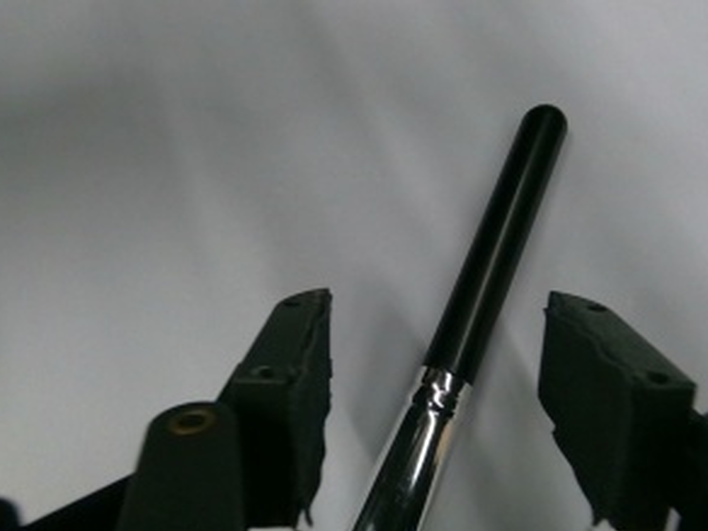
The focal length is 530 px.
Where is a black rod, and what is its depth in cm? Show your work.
Location: (476, 297)
Opposite edges: (478, 231), (521, 248)
Size in the image = sqrt((521 - 478)**2 + (248 - 231)**2) = 46 px
True size ~ 1.1 cm
Depth = focal length * true size / size in the image = 530 * 1.1 / 46 = 12.7 cm
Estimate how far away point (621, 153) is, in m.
0.14
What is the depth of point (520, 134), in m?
0.14
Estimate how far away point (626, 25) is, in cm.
15.2
